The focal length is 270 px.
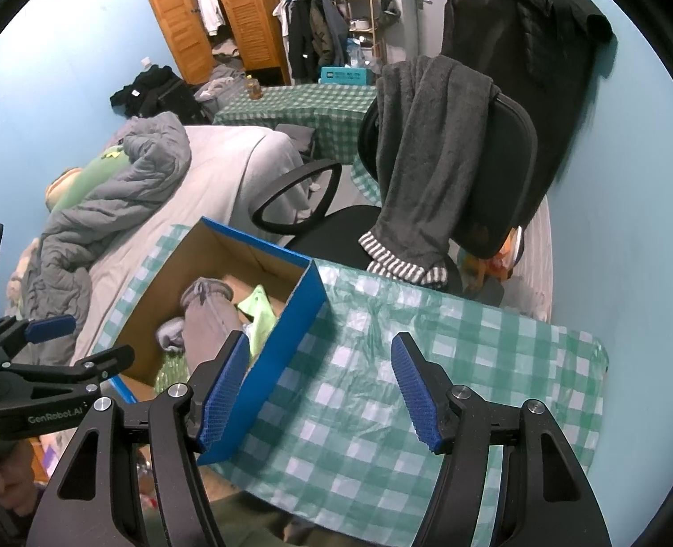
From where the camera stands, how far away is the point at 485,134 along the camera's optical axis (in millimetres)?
429

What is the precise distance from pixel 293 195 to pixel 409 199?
2.637ft

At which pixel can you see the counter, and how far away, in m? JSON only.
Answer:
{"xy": [376, 426], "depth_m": 0.324}

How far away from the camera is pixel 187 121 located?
1.54 metres

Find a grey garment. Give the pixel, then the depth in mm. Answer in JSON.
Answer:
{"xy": [425, 159], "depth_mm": 547}

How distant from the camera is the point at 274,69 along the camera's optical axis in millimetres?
1826

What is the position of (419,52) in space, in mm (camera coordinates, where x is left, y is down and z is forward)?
(-830, -2090, 1900)

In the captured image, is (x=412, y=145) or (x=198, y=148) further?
(x=198, y=148)

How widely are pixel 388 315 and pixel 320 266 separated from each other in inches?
5.50

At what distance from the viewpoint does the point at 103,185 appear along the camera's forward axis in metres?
0.83

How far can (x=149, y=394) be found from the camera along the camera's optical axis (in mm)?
332

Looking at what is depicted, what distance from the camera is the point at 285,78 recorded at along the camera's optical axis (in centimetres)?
187.0

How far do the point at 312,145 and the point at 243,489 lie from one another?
1.57 metres

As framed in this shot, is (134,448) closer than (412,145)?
Yes

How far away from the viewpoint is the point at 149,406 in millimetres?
71

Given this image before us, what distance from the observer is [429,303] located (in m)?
0.40

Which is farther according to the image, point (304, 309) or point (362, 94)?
point (362, 94)

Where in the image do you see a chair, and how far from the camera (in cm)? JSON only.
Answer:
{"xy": [505, 177], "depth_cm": 42.2}

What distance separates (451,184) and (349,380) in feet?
1.46

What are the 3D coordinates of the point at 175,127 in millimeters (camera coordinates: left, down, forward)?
(829, -765, 1101)
